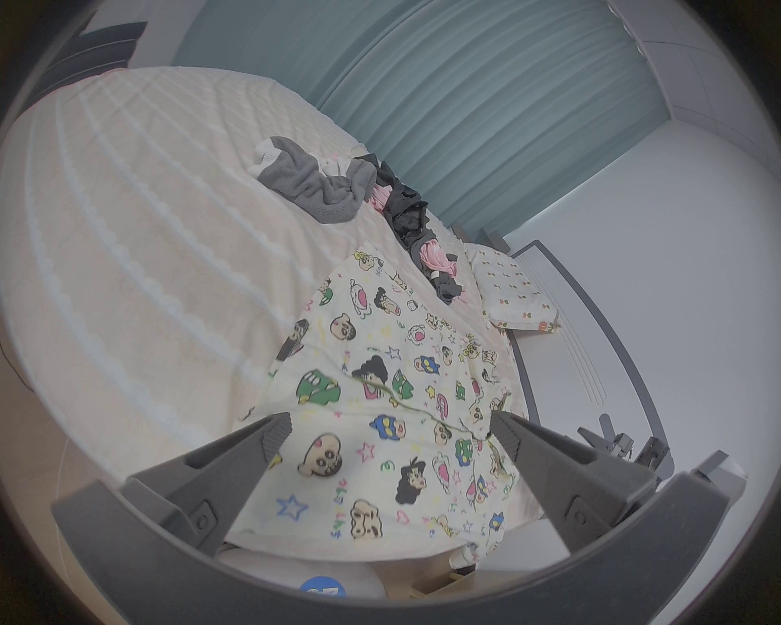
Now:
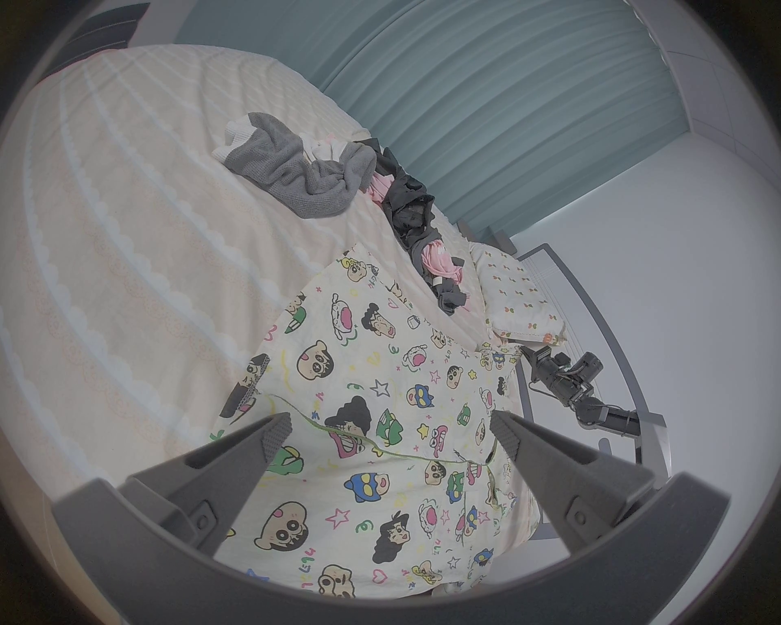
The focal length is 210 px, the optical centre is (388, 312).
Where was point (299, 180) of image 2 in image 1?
[318, 193]
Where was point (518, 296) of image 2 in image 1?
[512, 289]
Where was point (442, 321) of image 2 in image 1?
[441, 308]
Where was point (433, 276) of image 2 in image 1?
[431, 270]
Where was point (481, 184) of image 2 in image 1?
[473, 188]
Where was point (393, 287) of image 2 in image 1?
[396, 277]
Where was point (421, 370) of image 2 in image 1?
[423, 344]
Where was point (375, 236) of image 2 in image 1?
[379, 238]
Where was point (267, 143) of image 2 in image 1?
[290, 163]
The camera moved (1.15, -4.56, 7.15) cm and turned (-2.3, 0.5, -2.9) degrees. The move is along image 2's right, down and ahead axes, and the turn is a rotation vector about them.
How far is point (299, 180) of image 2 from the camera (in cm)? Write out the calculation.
Match in image 1: (318, 193)
Lens distortion: too large to triangulate
Depth by eye ≈ 26.6 cm
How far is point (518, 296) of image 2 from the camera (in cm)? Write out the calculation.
Match in image 1: (512, 289)
Lens distortion: too large to triangulate
Depth by eye ≈ 87.1 cm
